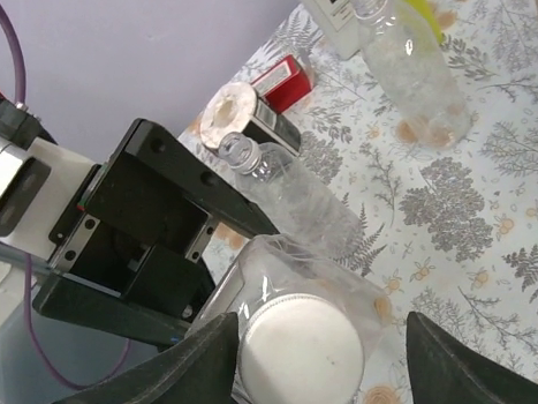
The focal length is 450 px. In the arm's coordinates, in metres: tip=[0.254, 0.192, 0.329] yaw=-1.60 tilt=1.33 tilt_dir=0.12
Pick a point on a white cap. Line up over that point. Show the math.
White cap: at (301, 356)
Going straight down, the gripper lands at: (322, 321)
Offset right in the image ≈ -0.001 m
Offset up in the image ≈ -0.014 m
Image right, in the arm's axes = (cos(yaw), sin(yaw)) = (cos(-1.60), sin(-1.60)) = (-0.029, -1.000)
Image up, in the arm's axes = (-sin(yaw), cos(yaw)) = (1.000, -0.029)
Move = offset right × image right + offset up × image up = -0.001 × (-0.029, -1.000) + (-0.014) × (1.000, -0.029) = (-0.014, 0.001) m
Target = tip + move = (0.254, 0.192) + (-0.014, 0.001) = (0.240, 0.193) m
Distance to move = √((-0.014)² + 0.001²) = 0.014 m
Lined up already (within 0.02 m)? 0.014 < 0.02, so yes
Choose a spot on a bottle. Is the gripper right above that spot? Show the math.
Bottle: at (273, 178)
Going straight down, the gripper lands at: (322, 321)
Offset right in the image ≈ -0.141 m
Offset up in the image ≈ 0.193 m
Image right, in the arm's axes = (cos(yaw), sin(yaw)) = (cos(-1.60), sin(-1.60)) = (-0.029, -1.000)
Image up, in the arm's axes = (-sin(yaw), cos(yaw)) = (1.000, -0.029)
Move = offset right × image right + offset up × image up = -0.141 × (-0.029, -1.000) + 0.193 × (1.000, -0.029) = (0.197, 0.135) m
Target = tip + move = (0.254, 0.192) + (0.197, 0.135) = (0.451, 0.327) m
Distance to move = √(0.197² + 0.135²) = 0.239 m
Lined up (within 0.02 m)? 0.239 ≥ 0.02, so no
